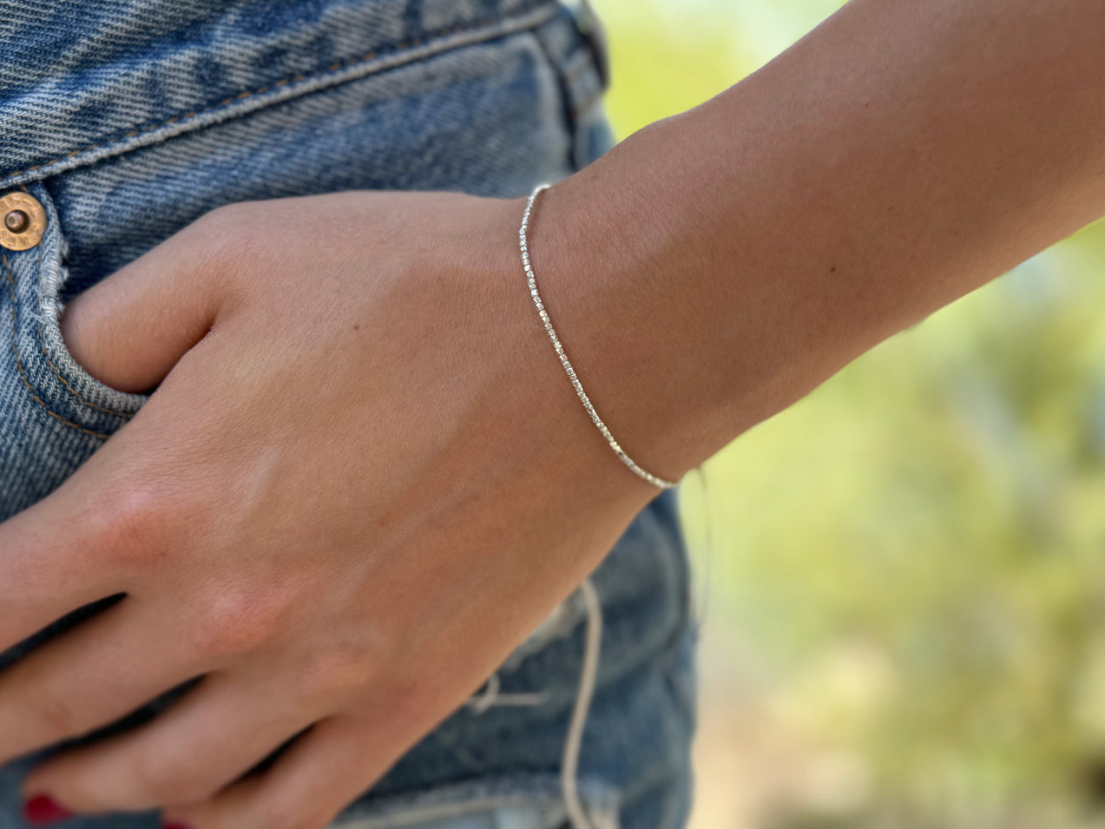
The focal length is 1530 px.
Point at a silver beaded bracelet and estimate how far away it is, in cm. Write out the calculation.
Pixel: (561, 349)
Opposite edges: (525, 203), (654, 484)
Apparent size = sqrt((654 - 525)^2 + (484 - 203)^2) = 309 px
Real size: about 5.4 cm
Depth = focal length * real size / apparent size = 1530 * 5.4 / 309 = 26.7 cm
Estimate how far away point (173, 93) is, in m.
0.273
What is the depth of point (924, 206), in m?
0.243
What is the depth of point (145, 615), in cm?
26.9
